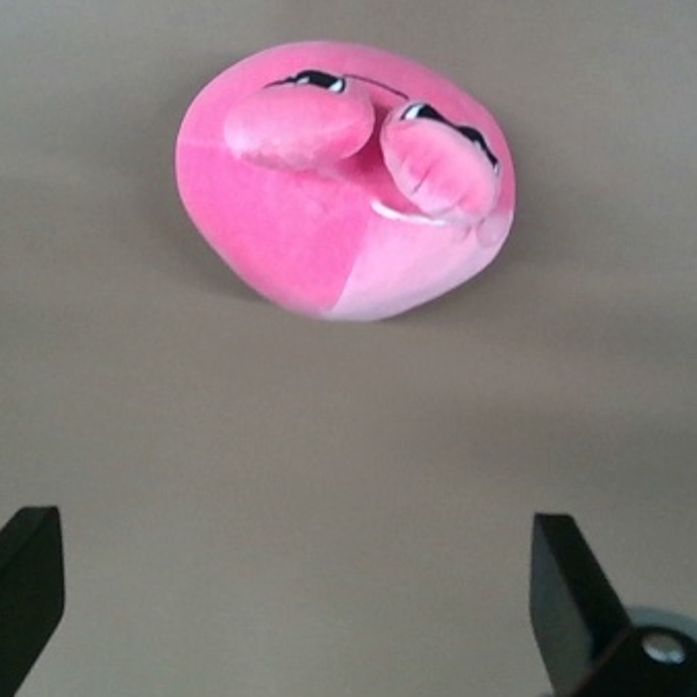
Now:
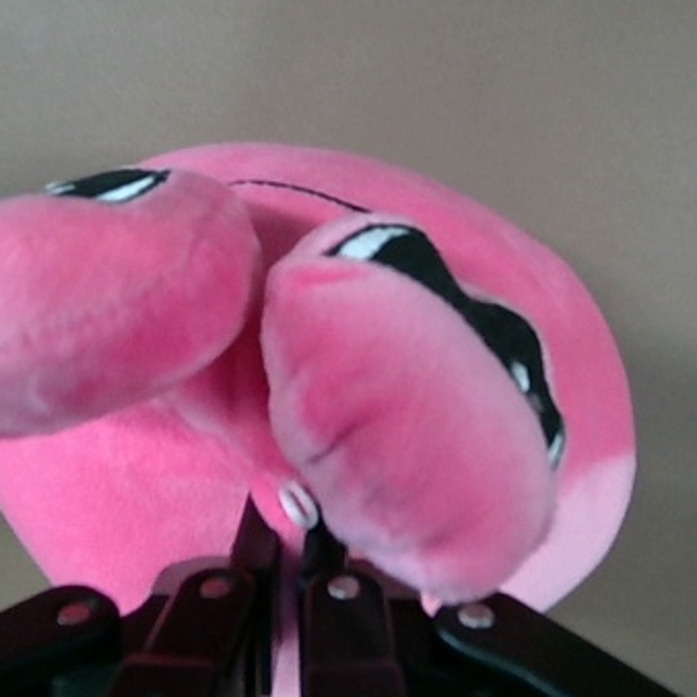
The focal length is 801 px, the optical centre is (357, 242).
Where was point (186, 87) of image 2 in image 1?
out of view
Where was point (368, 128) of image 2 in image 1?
[367, 16]
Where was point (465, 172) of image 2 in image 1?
[426, 40]
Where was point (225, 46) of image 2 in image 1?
out of view
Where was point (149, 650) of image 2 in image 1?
on the gripper
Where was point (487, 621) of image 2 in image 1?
on the gripper
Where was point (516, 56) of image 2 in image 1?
out of view
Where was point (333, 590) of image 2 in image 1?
on the gripper
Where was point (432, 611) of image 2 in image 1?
on the gripper
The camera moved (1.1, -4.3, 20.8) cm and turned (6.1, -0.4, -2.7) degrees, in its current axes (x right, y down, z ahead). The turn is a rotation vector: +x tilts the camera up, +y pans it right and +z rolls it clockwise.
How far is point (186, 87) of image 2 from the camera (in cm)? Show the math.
Match in image 1: out of view, so can't triangulate
Depth by eye ≈ 29.5 cm
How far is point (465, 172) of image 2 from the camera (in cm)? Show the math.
Match in image 1: (426, 40)
Lens distortion: small
Corrected for the turn = (426, 40) rotated by (-6.1, 0.4, 2.7) degrees = (437, 132)
Shift in y = 132 - 172 = -40 px
Pixels from centre = 132 - 242 = -110 px
Depth = (focal length · move down - pixels from centre · move ahead) / shift = (801 · (-4.3) - (-110) · 20.8) / (-40) = (-3444.3 - (-2288)) / (-40) = -1156.3 / (-40) = 28.9 cm
